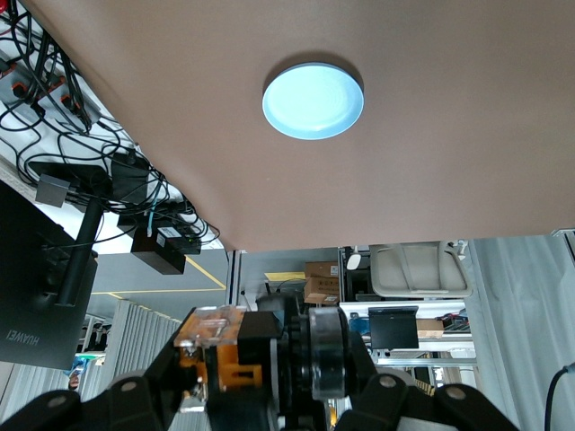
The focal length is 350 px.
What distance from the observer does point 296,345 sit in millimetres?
131

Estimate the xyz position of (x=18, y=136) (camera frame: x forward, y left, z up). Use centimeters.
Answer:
(77.3, 60.8, 18.2)

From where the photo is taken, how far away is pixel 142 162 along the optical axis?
865 mm

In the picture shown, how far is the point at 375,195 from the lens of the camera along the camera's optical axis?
0.981 metres

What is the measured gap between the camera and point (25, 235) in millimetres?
768

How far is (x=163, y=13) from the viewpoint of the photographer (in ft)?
1.684

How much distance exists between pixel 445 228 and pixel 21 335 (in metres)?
1.202

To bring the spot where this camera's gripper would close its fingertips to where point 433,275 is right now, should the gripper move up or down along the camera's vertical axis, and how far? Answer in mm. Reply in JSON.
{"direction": "down", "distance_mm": 211}

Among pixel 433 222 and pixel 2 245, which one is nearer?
pixel 2 245

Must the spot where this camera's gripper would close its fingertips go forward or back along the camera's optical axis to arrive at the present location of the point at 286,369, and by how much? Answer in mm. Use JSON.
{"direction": "back", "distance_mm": 39}

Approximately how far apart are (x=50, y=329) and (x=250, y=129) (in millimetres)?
671

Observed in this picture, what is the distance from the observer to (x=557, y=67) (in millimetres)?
583

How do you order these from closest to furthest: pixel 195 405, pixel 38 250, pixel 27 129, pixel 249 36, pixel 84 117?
pixel 195 405, pixel 249 36, pixel 84 117, pixel 27 129, pixel 38 250

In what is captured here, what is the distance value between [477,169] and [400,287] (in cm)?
84.9

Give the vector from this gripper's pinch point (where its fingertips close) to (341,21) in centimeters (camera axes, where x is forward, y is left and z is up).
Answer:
(35.6, -9.0, 35.4)

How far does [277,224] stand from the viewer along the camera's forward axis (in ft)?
3.825

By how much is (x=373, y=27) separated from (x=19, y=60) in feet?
1.963

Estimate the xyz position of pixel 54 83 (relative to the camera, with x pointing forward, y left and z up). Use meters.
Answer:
(0.620, 0.424, 0.242)

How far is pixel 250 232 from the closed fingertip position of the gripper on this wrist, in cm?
106.7

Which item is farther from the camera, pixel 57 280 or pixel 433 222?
pixel 433 222

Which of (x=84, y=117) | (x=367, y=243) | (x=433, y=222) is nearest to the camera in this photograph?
(x=84, y=117)

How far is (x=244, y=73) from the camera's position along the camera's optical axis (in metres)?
0.609

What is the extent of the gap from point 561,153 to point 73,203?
124.7 centimetres

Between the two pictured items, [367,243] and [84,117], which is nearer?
[84,117]

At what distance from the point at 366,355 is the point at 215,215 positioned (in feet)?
3.341

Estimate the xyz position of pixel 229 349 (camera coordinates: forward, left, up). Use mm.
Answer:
(123, 21, -47)

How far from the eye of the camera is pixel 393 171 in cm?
86.9
